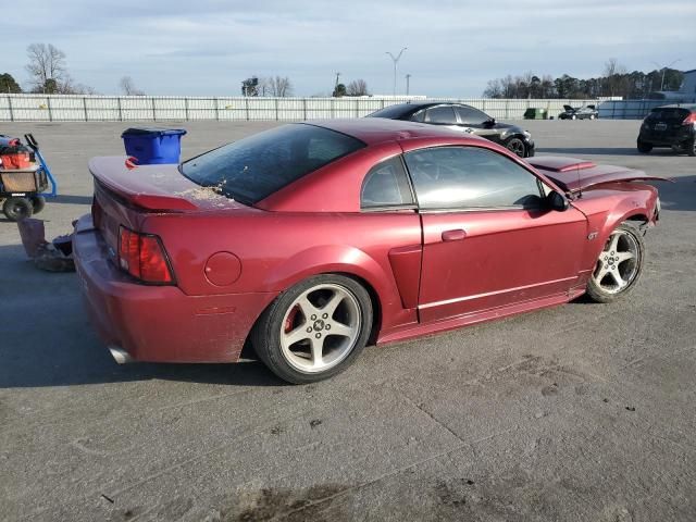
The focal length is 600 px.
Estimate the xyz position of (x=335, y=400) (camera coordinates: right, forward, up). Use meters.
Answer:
(-0.07, 3.25, -0.76)

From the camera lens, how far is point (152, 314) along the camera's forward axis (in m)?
2.92

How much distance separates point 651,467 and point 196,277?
7.61 ft

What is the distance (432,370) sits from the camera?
3625 millimetres

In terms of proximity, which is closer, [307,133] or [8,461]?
[8,461]

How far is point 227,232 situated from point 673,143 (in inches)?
691

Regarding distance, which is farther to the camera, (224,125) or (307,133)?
(224,125)

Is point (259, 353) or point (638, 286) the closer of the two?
point (259, 353)

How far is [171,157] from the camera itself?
24.2 ft

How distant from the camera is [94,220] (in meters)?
3.85

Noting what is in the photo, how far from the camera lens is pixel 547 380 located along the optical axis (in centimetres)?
355

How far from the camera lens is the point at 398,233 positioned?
344cm

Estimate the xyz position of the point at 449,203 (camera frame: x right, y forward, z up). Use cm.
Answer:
(63, 372, 36)

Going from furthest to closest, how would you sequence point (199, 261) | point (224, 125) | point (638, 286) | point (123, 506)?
point (224, 125)
point (638, 286)
point (199, 261)
point (123, 506)

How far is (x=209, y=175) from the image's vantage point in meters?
3.84

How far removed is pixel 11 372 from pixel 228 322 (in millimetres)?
1414

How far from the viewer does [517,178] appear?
4082mm

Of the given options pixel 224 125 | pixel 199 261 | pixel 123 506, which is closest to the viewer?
pixel 123 506

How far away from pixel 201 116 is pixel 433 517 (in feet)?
134

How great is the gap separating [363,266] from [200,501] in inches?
57.4

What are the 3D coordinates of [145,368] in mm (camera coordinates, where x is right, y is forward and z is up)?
(-1202, 3539, -635)

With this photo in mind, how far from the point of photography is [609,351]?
3.96m

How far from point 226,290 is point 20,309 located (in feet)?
7.42
